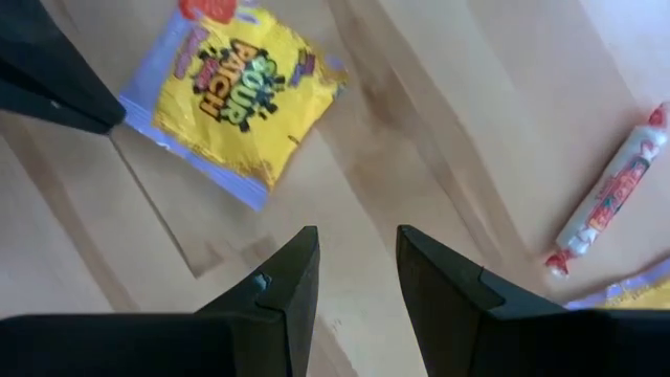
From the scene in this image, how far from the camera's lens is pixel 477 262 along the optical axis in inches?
6.30

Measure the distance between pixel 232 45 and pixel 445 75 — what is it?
97 millimetres

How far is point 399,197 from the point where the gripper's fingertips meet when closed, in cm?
5.6

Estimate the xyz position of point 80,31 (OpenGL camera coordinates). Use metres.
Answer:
(-0.120, 0.073, -0.159)

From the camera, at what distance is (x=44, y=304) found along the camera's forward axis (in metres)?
0.17

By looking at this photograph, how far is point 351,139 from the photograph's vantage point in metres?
0.16

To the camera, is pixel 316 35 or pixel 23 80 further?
pixel 316 35

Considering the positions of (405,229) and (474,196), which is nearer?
(405,229)

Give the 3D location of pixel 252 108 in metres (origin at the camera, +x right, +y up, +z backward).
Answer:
(-0.035, 0.034, -0.147)

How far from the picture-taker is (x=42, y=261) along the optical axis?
166mm

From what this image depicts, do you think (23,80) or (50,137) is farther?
(50,137)

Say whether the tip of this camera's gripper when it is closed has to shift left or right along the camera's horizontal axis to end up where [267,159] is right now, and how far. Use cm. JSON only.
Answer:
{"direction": "left", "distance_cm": 4.0}

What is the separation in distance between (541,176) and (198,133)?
159 millimetres

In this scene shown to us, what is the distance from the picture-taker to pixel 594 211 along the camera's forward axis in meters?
0.15

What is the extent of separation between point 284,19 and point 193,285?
0.436 feet

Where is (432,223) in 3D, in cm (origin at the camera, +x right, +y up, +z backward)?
(4.6, -1.7, -16.0)

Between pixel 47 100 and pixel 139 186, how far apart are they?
5.1 centimetres

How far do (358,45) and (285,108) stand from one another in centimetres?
4.5

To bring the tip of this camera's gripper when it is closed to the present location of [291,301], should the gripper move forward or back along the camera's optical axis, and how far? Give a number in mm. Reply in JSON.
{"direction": "back", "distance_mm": 47}

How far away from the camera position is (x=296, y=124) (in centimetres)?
15.0

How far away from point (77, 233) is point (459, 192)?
0.18 metres

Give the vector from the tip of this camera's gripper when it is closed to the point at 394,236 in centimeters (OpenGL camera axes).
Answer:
(1.8, -0.4, -5.1)

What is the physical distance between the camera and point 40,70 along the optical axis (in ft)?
0.39

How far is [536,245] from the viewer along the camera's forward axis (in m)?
0.16

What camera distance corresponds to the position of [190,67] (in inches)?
5.89
